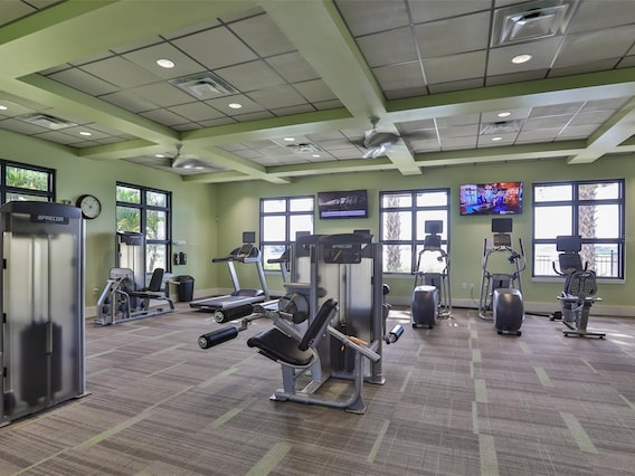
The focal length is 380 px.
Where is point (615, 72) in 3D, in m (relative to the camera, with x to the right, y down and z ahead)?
(3.12, -1.75, 4.13)

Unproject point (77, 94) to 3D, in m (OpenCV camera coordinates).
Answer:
(-2.88, -1.72, 4.48)

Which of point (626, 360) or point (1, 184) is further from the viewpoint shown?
point (1, 184)

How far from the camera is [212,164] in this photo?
7720mm

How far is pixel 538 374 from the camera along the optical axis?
3977 millimetres

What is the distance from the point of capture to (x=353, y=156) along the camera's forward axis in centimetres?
806

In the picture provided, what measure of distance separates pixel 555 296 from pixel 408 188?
3732mm

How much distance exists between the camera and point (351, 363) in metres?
3.83

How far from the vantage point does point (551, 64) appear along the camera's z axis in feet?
13.1

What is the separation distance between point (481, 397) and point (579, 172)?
21.4ft

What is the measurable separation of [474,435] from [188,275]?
8101 millimetres

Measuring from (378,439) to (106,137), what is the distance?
6.26 m

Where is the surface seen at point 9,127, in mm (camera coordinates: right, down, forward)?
(-4774, -1706, 5749)

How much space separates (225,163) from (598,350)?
22.0ft

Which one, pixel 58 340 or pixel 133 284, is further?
pixel 133 284

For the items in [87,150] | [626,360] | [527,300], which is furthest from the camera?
[527,300]

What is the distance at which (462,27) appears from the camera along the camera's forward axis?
3.30 m

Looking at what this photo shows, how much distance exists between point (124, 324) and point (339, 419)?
16.1 feet

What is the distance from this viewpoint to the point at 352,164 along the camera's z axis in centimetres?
827

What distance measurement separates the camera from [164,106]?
5.08m

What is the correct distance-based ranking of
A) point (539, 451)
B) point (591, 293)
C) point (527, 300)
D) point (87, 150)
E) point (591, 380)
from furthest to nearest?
point (527, 300) → point (87, 150) → point (591, 293) → point (591, 380) → point (539, 451)

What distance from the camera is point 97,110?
15.6ft

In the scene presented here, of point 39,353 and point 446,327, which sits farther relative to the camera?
point 446,327
